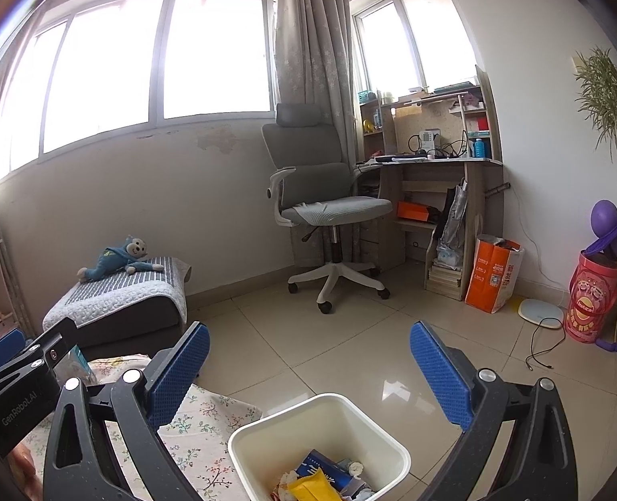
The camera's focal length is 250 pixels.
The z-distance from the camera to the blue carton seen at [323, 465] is thirty-five centimetres.
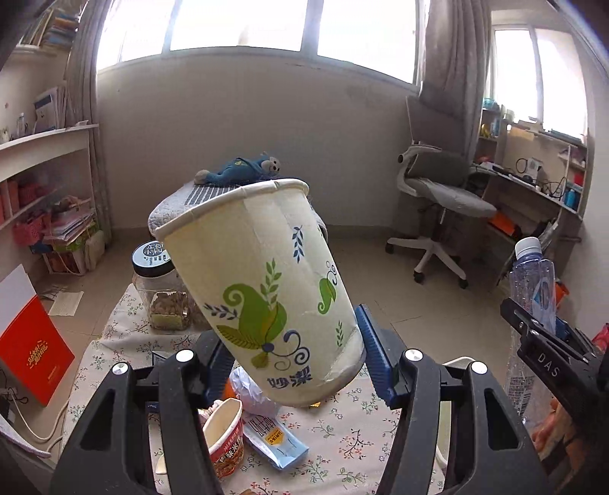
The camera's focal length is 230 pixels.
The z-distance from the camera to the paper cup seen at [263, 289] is seven centimetres.
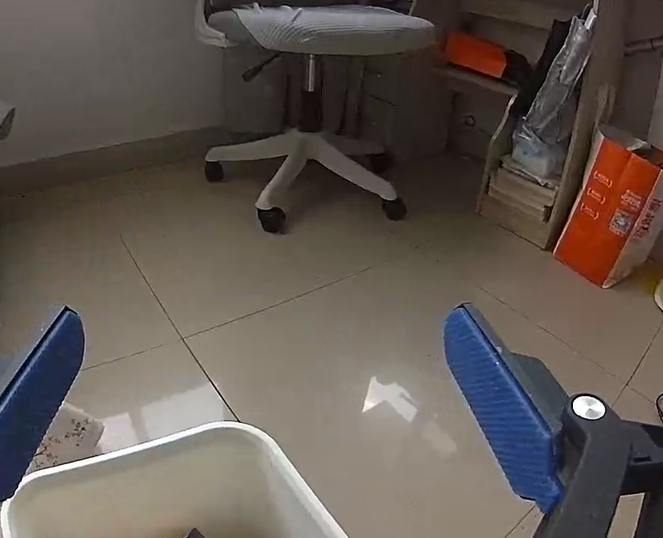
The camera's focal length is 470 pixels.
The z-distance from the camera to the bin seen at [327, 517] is thirty centimetres.
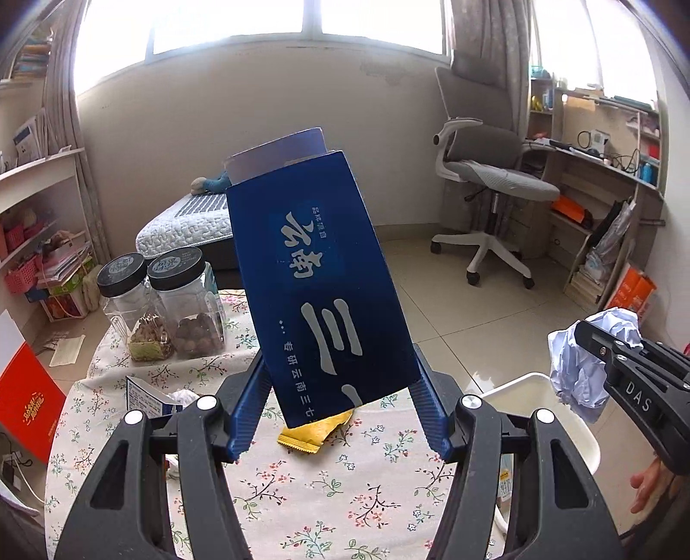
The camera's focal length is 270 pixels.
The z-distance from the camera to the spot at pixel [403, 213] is one hundred forty centimetres.
